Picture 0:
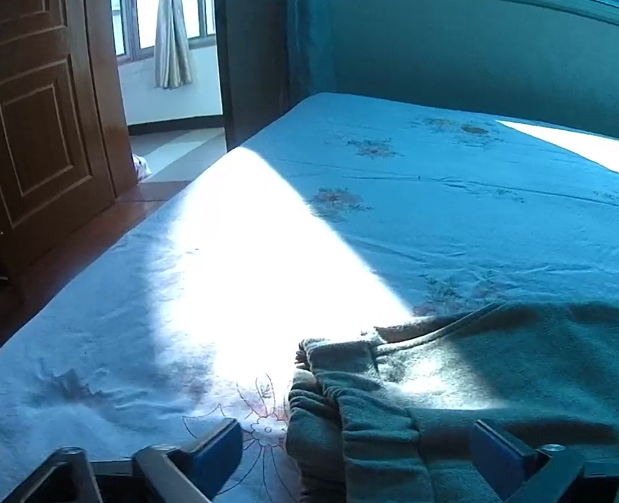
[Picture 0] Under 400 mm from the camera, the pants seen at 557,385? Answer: yes
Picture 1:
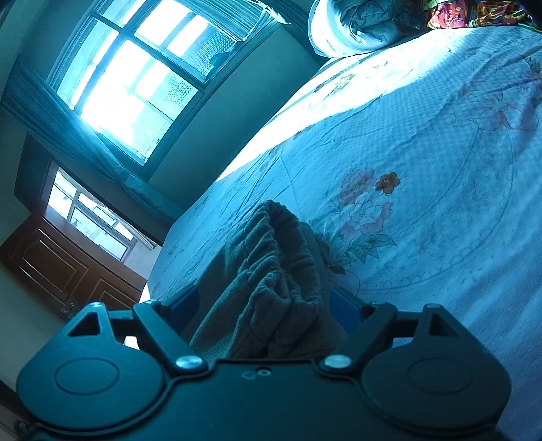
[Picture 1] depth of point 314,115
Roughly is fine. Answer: approximately 612 mm
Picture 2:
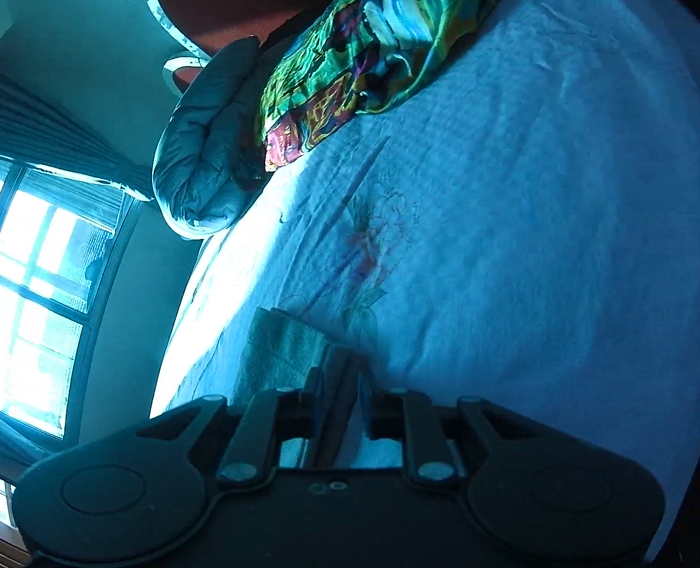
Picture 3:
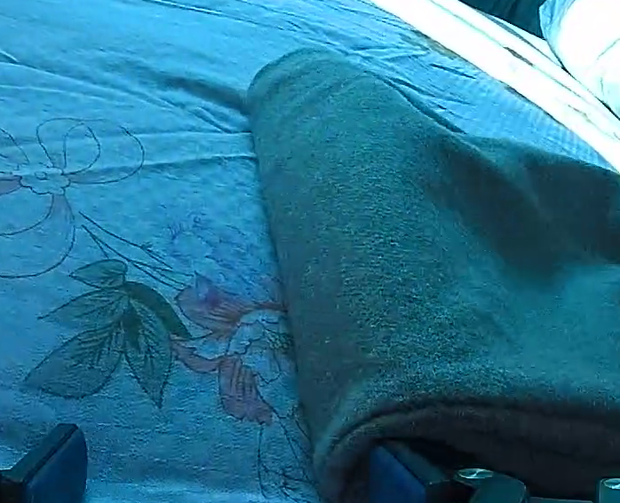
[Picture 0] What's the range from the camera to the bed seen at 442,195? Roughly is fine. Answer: approximately 553 mm
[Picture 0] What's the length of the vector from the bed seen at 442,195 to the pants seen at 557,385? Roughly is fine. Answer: approximately 347 mm
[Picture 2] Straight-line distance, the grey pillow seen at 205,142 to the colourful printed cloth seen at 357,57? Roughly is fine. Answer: approximately 482 mm
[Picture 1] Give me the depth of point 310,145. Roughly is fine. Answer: approximately 497 mm
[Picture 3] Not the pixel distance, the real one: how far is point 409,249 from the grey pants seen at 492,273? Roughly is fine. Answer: approximately 31 mm
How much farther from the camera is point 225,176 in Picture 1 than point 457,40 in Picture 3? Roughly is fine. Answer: 240 mm
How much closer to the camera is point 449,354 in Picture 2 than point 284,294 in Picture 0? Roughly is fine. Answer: 241 mm
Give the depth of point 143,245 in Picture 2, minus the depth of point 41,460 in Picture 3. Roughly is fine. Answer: 1424 mm
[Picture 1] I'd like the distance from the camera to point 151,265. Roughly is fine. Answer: approximately 3922 mm
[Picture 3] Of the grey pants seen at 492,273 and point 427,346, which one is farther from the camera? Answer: the grey pants seen at 492,273
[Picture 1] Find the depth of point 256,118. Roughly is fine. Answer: approximately 1624 mm
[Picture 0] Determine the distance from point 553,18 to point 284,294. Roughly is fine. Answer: approximately 1492 mm
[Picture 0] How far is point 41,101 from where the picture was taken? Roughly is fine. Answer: approximately 1524 mm
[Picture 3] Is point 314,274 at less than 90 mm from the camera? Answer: no
